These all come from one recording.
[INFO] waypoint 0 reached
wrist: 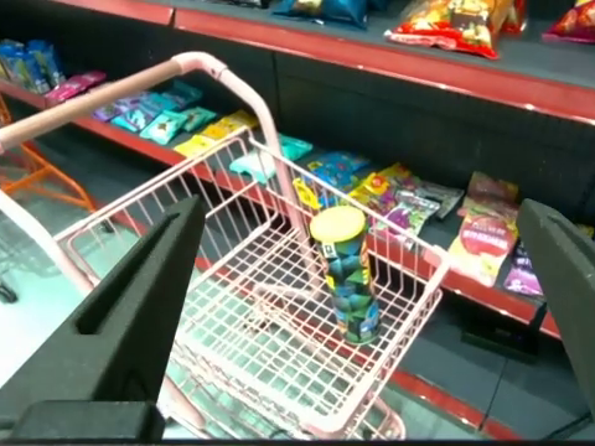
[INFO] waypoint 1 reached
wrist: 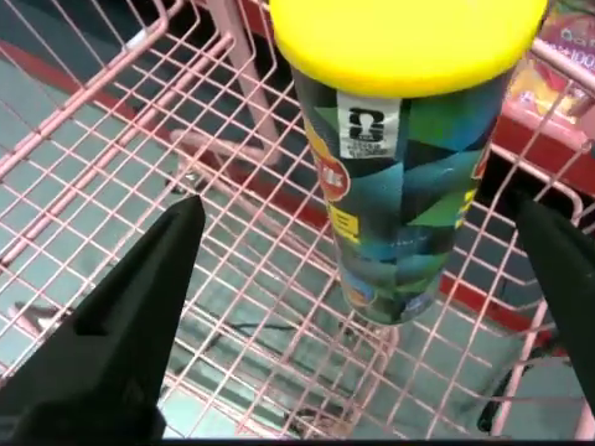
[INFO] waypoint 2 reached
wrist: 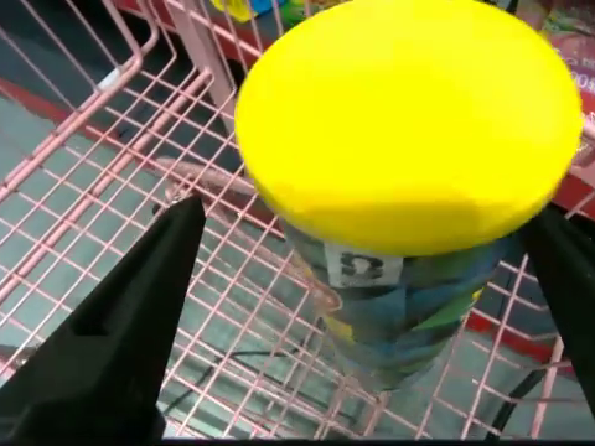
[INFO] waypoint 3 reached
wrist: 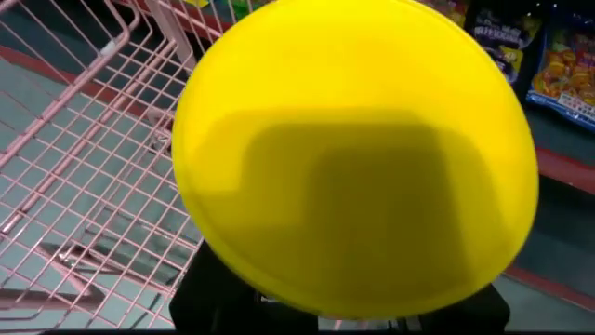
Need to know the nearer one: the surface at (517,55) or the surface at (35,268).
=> the surface at (517,55)
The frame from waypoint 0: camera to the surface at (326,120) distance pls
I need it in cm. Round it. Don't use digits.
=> one hundred thirteen centimetres
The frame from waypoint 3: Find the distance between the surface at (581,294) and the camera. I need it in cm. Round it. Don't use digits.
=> eighty-two centimetres
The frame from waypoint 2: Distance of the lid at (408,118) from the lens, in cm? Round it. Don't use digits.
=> seven centimetres
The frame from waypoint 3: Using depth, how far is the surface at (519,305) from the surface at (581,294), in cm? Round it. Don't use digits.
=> sixteen centimetres
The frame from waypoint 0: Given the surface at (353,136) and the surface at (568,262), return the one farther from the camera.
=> the surface at (353,136)
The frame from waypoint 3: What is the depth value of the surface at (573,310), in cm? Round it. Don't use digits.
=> eighty-five centimetres
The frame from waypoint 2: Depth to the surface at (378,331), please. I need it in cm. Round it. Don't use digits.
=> twelve centimetres
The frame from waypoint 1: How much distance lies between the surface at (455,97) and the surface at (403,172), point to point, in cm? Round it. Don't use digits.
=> three centimetres
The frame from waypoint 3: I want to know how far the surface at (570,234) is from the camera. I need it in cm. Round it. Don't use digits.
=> eighty-six centimetres
